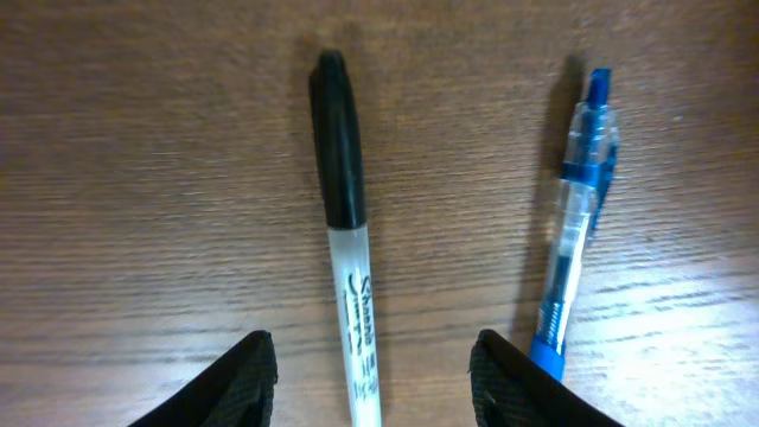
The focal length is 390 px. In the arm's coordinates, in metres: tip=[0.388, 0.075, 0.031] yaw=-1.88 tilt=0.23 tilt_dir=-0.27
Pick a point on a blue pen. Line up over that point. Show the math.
Blue pen: pixel (594, 138)
Where the gripper would land: (378, 292)
Offset right in the image ≈ 0.065 m
Offset up in the image ≈ 0.051 m
Image right, in the arm's axes = (cos(yaw), sin(yaw)) = (cos(-1.88), sin(-1.88)) = (-0.304, -0.953)
Image up, in the arm's axes = (-sin(yaw), cos(yaw)) = (0.953, -0.304)
Move = offset right × image right + offset up × image up = 0.065 × (-0.304, -0.953) + 0.051 × (0.953, -0.304) = (0.029, -0.077) m
Goal = tip + move = (0.388, 0.075) + (0.029, -0.077) = (0.417, -0.002) m
Distance to move = √(0.029² + (-0.077)²) = 0.082 m
Lined up already (within 0.02 m)? 0.082 ≥ 0.02, so no
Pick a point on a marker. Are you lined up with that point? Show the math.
Marker: pixel (333, 108)
Where the gripper would land: (378, 292)
Offset right in the image ≈ -0.013 m
Offset up in the image ≈ 0.059 m
Image right, in the arm's axes = (cos(yaw), sin(yaw)) = (cos(-1.88), sin(-1.88)) = (-0.304, -0.953)
Image up, in the arm's axes = (-sin(yaw), cos(yaw)) = (0.953, -0.304)
Move = offset right × image right + offset up × image up = -0.013 × (-0.304, -0.953) + 0.059 × (0.953, -0.304) = (0.060, -0.006) m
Goal = tip + move = (0.388, 0.075) + (0.060, -0.006) = (0.448, 0.069) m
Distance to move = √(0.060² + (-0.006)²) = 0.060 m
Lined up (within 0.02 m)? 0.060 ≥ 0.02, so no
